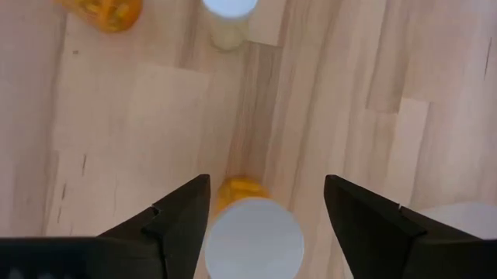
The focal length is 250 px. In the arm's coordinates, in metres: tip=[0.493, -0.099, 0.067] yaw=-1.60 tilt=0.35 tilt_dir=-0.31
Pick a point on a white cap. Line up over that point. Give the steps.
White cap: pixel (254, 246)
Spot straight below the gripper: (252, 166)
Error right in the picture ≈ -0.007 m
Error up in the picture ≈ -0.027 m
Picture right, in the arm's axes = (cos(yaw), sin(yaw)) = (cos(-1.60), sin(-1.60)) = (-0.029, -1.000)
Picture up, in the arm's axes = (-sin(yaw), cos(yaw)) = (1.000, -0.029)
Move = error right * picture right + error up * picture up = -0.007 * (-0.029, -1.000) + (-0.027) * (1.000, -0.029) = (-0.027, 0.008) m
Target = tip + move = (0.493, -0.099) + (-0.027, 0.008) = (0.466, -0.091) m
Distance to move = sqrt((-0.027)^2 + 0.008^2) = 0.028 m
Lined up already (within 0.02 m)? 0.028 >= 0.02, so no
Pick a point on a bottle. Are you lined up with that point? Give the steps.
Bottle: pixel (112, 15)
Spot straight below the gripper: (252, 166)
Error right in the picture ≈ -0.085 m
Error up in the picture ≈ 0.092 m
Picture right, in the arm's axes = (cos(yaw), sin(yaw)) = (cos(-1.60), sin(-1.60)) = (-0.029, -1.000)
Picture up, in the arm's axes = (-sin(yaw), cos(yaw)) = (1.000, -0.029)
Move = error right * picture right + error up * picture up = -0.085 * (-0.029, -1.000) + 0.092 * (1.000, -0.029) = (0.094, 0.082) m
Target = tip + move = (0.493, -0.099) + (0.094, 0.082) = (0.587, -0.017) m
Distance to move = sqrt(0.094^2 + 0.082^2) = 0.125 m
Lined up (within 0.02 m)? 0.125 >= 0.02, so no
